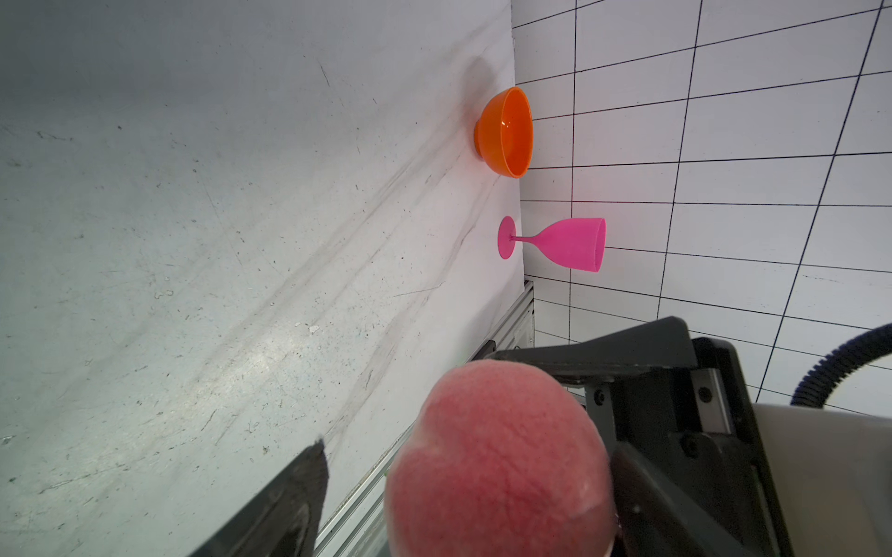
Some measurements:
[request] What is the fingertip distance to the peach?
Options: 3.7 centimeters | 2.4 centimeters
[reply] 2.4 centimeters
